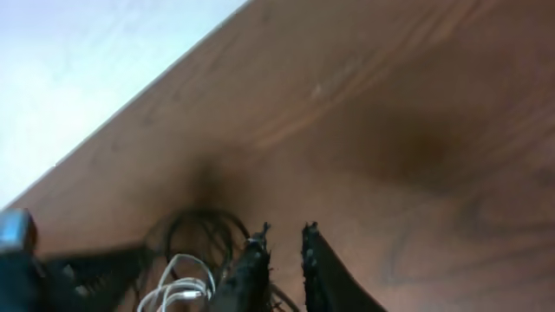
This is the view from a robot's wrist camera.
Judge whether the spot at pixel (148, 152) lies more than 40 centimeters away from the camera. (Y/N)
Y.

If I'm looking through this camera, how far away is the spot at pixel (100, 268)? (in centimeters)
23.6 centimeters.

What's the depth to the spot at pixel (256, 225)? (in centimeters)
38.3 centimeters.

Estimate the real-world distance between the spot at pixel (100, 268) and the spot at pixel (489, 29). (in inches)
18.7 inches.

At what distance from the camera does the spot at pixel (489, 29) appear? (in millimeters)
325 millimeters.

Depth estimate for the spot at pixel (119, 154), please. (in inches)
24.3 inches.

